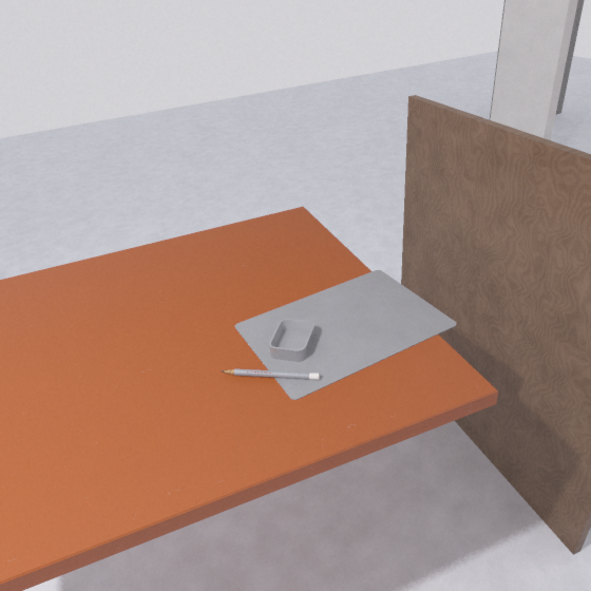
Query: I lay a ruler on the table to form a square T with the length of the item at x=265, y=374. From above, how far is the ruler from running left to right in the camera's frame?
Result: about 77°
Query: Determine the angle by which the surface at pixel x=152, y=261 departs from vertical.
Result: about 90°
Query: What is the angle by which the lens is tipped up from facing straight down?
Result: about 56°
